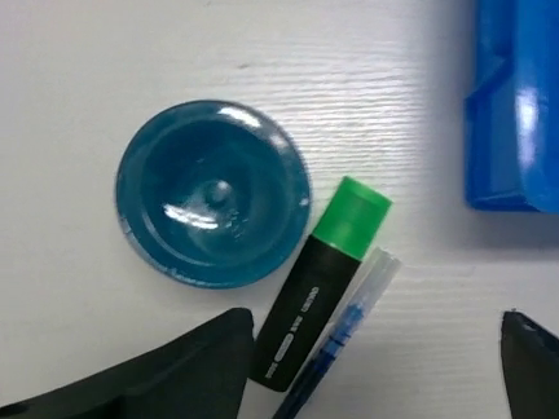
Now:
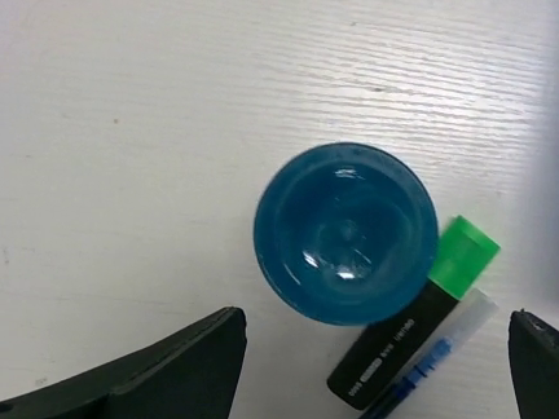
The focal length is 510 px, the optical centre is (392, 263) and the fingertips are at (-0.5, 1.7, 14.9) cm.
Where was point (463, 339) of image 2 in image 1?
[373, 301]
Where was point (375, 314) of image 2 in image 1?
[258, 275]
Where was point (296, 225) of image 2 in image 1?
[161, 188]
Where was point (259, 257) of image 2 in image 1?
[126, 226]
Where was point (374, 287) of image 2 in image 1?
[251, 247]
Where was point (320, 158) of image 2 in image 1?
[180, 117]
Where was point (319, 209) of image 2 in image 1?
[184, 171]
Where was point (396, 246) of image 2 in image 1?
[267, 201]
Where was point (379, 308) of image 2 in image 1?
[261, 268]
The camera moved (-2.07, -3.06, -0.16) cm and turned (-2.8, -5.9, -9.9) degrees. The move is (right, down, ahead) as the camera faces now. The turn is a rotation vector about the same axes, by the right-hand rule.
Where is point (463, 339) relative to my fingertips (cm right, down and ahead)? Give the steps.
Same point in image 1: (373, 301)
Lens distortion: small
Without the rotation = (373, 301) rotated by (2.8, 5.9, 9.9) degrees = (421, 277)
Disparity in y = 277 - 339 = -62 px
Pixels from centre = 277 - 263 = 14 px
Depth = (focal length * move down - pixels from centre * move ahead) / disparity = (510 * (-3.06) - 14 * (-0.16)) / (-62) = (-1560.6 - (-2.24)) / (-62) = -1558.36 / (-62) = 25.1 cm
Right of the camera = (x - centre x) * depth / focal length = (463 - 392) * 25.1 / 510 = 3.5 cm
Down from the camera = (y - centre y) * depth / focal length = (339 - 263) * 25.1 / 510 = 3.7 cm
From the fingertips = (right, down, depth) - fingertips = (3.5, 3.7, 25.1) - (-0.5, 1.7, 14.9) = (4.0, 2.0, 10.2) cm
If I closed now, would that point be between the fingertips? no
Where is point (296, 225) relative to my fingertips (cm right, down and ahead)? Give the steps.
Same point in image 1: (161, 188)
Lens distortion: small
Without the rotation = (161, 188) rotated by (2.8, 5.9, 9.9) degrees = (237, 133)
Disparity in y = 133 - 225 = -92 px
Pixels from centre = 133 - 263 = -130 px
Depth = (focal length * move down - pixels from centre * move ahead) / disparity = (510 * (-3.06) - (-130) * (-0.16)) / (-92) = (-1560.6 - 20.8) / (-92) = -1581.4 / (-92) = 17.2 cm
Right of the camera = (x - centre x) * depth / focal length = (296 - 392) * 17.2 / 510 = -3.2 cm
Down from the camera = (y - centre y) * depth / focal length = (225 - 263) * 17.2 / 510 = -1.3 cm
From the fingertips = (right, down, depth) - fingertips = (-3.2, -1.3, 17.2) - (-0.5, 1.7, 14.9) = (-2.7, -3.0, 2.3) cm
If I closed now, would that point be between the fingertips? no
